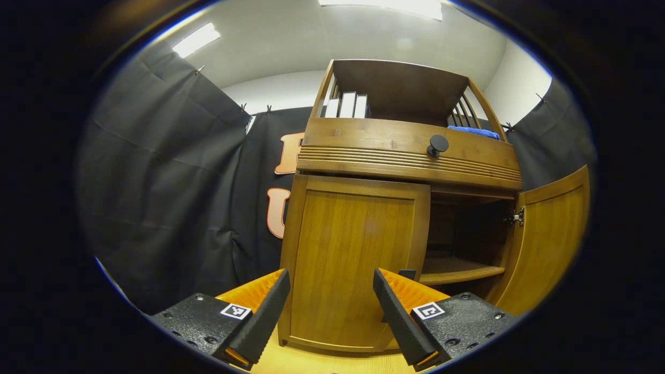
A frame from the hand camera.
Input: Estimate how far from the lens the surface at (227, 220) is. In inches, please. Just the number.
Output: 34.5
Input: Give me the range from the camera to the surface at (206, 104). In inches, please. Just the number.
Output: 27.8
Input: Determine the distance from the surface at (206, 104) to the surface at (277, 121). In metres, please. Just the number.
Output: 0.553
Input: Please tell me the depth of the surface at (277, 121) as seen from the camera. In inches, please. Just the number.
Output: 44.3
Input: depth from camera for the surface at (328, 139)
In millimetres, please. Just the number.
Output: 347
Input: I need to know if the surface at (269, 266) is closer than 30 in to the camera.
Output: No
